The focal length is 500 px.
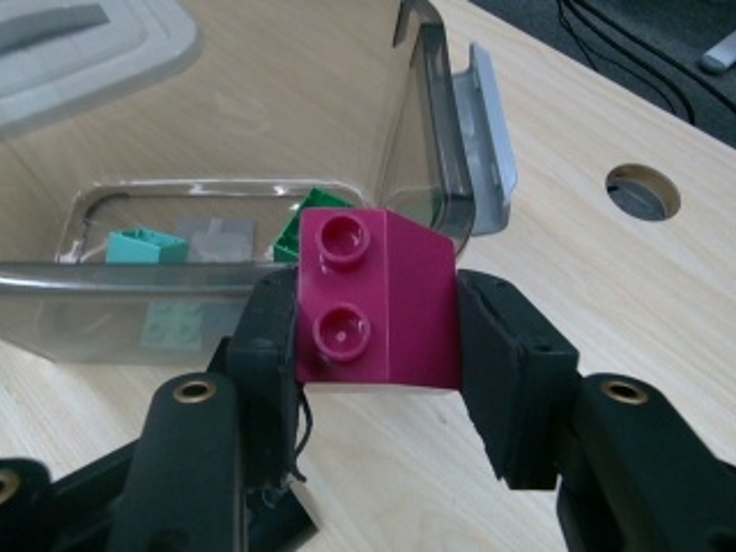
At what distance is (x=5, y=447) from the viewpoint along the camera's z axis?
0.241m

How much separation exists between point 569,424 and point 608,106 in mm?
385

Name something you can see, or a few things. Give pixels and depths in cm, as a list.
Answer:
- pink block [382, 302]: 9.0 cm

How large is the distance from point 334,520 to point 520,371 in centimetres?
19.8

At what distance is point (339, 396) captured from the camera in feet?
0.879

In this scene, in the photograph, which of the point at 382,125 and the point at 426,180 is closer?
the point at 426,180

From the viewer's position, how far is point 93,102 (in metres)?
0.274

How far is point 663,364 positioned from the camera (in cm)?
29.2

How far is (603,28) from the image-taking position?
1.530 meters

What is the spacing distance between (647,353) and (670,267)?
0.065 metres

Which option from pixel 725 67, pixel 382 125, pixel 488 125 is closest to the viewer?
pixel 488 125

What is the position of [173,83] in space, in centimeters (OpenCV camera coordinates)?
(-10.8, -10.7, 27.1)

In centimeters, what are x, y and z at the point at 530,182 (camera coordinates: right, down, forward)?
(11.1, -6.4, 35.1)

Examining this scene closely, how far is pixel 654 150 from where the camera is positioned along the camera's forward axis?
37.4cm

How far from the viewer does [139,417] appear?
25.4 cm

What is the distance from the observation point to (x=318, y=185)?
0.334 meters

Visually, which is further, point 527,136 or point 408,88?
point 527,136

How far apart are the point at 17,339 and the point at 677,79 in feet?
5.558
